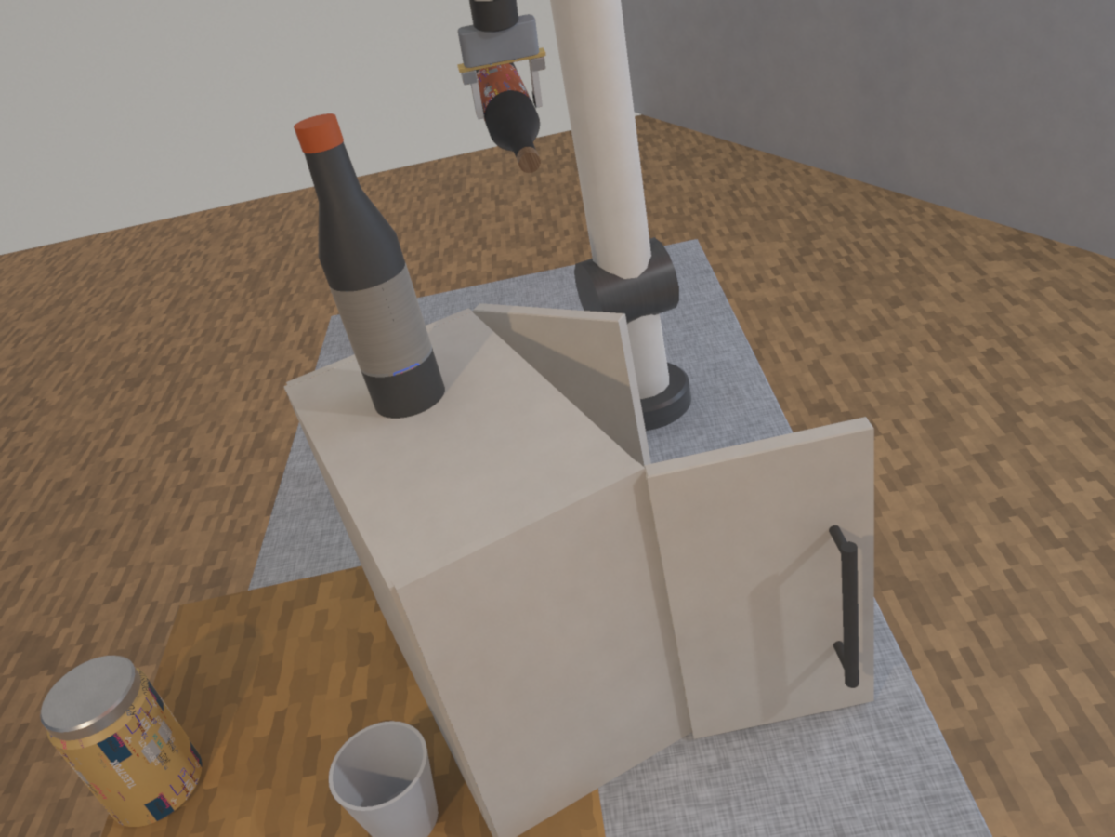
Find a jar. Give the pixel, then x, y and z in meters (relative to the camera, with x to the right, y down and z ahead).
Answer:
[122,740], at (-0.359, 0.266, 0.751)

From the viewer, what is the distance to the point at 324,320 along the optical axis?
3669 millimetres

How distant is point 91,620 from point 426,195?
285.4 cm

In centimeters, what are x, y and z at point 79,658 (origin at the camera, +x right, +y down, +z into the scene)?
(-121.0, 60.8, 230.4)

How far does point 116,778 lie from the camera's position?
76.4 cm

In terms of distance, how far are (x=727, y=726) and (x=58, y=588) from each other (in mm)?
2384

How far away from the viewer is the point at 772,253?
3.381 m

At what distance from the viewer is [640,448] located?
0.869 meters

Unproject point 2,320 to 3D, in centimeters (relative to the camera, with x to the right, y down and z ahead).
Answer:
(-267.5, -47.2, 438.6)

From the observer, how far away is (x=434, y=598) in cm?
58.2

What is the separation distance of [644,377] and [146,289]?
3.868 metres

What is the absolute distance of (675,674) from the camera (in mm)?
732

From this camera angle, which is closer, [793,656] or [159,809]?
[793,656]

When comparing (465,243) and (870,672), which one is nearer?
(870,672)

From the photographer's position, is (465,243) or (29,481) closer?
(29,481)

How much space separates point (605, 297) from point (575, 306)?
1.373 feet

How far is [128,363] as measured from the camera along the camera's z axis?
3702 mm

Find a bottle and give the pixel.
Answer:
(369,280)

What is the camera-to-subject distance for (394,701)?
2.846ft
